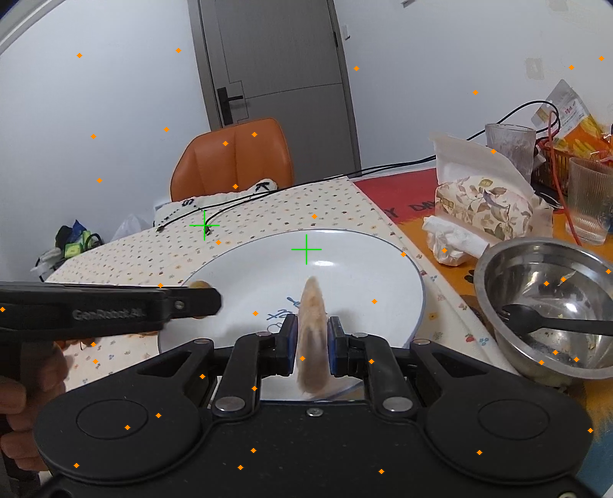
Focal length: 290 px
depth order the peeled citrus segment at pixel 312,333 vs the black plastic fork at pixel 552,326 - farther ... the black plastic fork
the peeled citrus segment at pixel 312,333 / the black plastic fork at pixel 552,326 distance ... 19 cm
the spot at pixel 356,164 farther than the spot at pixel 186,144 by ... 29 cm
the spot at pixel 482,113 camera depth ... 67 cm
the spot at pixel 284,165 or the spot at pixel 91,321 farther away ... the spot at pixel 284,165
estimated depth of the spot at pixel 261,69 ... 145 cm
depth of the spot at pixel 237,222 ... 48 cm
